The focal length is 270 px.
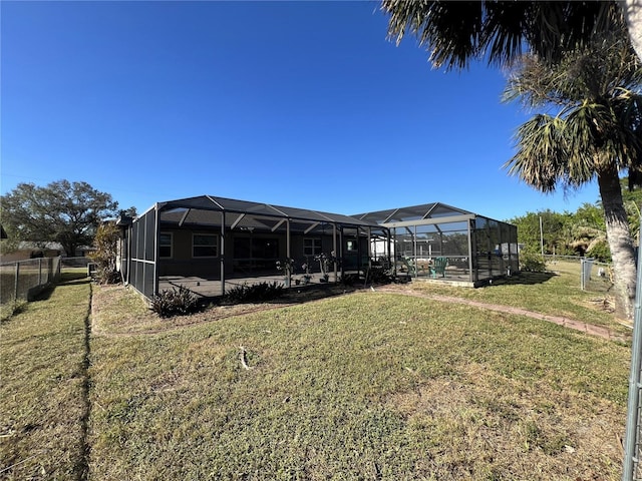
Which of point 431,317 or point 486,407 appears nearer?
point 486,407

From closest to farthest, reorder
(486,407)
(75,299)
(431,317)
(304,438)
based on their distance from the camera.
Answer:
1. (304,438)
2. (486,407)
3. (431,317)
4. (75,299)

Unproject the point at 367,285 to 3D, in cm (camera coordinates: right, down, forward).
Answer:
(196, 188, 1141)

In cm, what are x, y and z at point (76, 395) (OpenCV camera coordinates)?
(-270, 172, 300)

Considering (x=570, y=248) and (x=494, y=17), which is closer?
(x=494, y=17)

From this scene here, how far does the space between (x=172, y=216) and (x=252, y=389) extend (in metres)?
11.1

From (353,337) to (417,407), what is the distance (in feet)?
6.85

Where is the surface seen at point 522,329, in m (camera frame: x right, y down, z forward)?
(3.89, 1.72, 5.25)

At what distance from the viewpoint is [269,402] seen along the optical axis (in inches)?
113

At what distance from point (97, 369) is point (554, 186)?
10.7 metres

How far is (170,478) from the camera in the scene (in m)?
1.93

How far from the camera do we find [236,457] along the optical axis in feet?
6.99

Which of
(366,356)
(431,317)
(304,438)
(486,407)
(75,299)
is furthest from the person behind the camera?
(75,299)

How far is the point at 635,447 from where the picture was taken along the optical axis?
4.85 ft

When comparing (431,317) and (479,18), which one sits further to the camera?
(431,317)

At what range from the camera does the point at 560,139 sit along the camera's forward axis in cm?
643

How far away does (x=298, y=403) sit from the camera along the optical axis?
9.34 feet

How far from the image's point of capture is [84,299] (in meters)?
8.82

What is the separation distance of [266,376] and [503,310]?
6.18 metres

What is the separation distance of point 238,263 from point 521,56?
14720 mm

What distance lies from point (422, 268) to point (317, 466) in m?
11.9

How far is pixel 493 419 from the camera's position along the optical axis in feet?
8.52

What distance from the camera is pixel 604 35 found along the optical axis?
298 cm
